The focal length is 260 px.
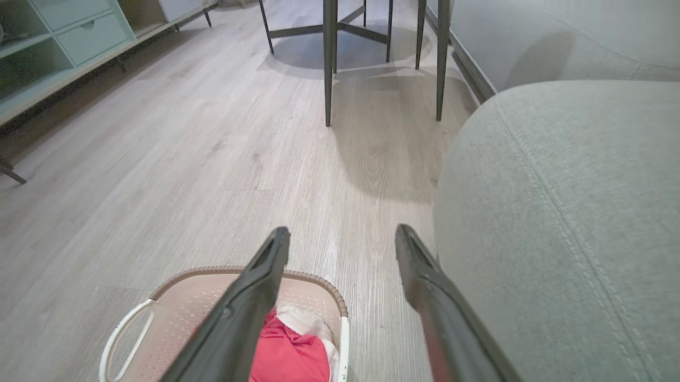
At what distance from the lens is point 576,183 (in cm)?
21.7

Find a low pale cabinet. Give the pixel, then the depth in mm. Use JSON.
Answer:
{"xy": [64, 42], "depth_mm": 1122}

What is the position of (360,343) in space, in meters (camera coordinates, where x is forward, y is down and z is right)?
(0.451, 0.268, 0.037)

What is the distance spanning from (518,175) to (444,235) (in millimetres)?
149

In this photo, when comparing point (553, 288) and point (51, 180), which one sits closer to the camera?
point (553, 288)

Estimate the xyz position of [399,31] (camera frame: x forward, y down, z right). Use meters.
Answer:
(1.650, -1.007, 0.384)

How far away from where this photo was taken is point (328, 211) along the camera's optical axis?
66.4 centimetres

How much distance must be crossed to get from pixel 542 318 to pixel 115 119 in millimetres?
1586

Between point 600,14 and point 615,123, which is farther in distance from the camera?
point 600,14

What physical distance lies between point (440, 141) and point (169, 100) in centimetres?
124.8

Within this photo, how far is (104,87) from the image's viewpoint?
4.853 feet

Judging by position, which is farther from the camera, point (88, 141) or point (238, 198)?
point (88, 141)

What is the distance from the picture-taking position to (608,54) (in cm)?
44.1

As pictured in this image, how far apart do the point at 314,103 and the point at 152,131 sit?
0.66 meters

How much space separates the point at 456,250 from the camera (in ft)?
1.11

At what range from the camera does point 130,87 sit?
4.666 feet

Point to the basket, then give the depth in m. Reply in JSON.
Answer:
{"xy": [180, 307], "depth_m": 0.413}

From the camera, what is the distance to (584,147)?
23.5cm

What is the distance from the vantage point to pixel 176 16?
5.843 feet
